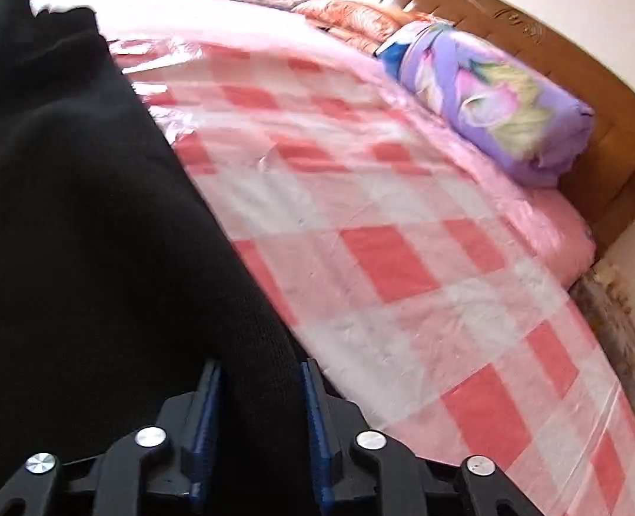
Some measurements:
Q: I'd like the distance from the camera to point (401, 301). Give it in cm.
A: 21.2 centimeters.
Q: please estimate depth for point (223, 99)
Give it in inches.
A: 12.4 inches.
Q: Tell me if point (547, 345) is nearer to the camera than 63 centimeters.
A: Yes.
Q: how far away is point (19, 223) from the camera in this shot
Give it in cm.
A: 13.3 centimeters.
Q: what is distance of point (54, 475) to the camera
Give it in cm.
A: 5.1 centimeters.
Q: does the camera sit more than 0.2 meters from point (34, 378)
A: No.
